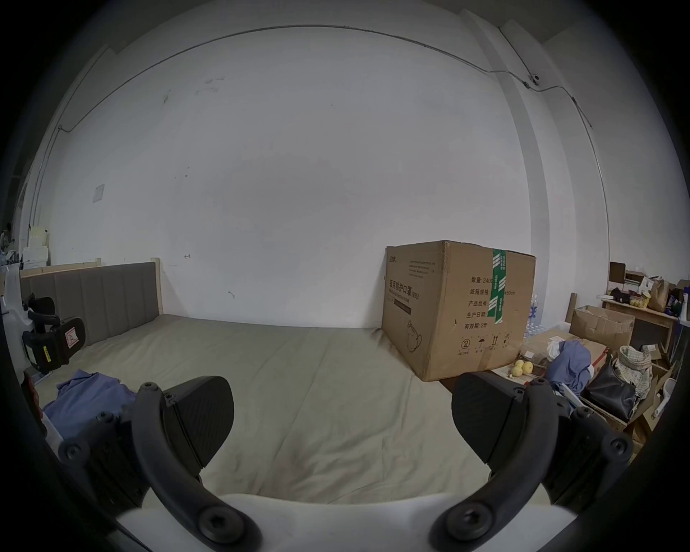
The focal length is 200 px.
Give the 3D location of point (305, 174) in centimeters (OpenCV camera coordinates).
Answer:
(-23.5, -60.0, 109.2)

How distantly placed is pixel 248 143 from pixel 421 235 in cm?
124.9

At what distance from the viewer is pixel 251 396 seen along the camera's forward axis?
0.49 m

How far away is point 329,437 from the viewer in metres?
0.38

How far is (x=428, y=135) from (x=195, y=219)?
5.434 feet

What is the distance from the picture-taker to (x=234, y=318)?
1.13 meters

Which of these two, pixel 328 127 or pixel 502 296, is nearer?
pixel 502 296

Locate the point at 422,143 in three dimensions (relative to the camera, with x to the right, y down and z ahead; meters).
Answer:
(0.523, -0.903, 1.130)

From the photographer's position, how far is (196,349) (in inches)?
27.36

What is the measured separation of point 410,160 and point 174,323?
1787mm

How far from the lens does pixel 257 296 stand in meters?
1.13

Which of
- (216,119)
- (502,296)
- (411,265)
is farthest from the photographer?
(216,119)

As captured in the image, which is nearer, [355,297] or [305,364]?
[305,364]

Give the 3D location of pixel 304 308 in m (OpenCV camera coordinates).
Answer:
(-0.236, 0.189, 1.171)

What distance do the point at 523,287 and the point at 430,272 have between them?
0.46 m

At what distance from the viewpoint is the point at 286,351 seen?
822 millimetres

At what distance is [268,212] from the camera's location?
109.3cm

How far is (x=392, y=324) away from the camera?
3.387 feet

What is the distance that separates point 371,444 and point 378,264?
0.96 meters

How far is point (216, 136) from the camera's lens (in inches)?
38.74

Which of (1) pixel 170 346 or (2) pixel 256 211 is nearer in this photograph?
(1) pixel 170 346

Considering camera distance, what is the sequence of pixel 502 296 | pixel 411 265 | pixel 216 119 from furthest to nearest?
pixel 216 119 → pixel 411 265 → pixel 502 296

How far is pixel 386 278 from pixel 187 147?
5.431 feet
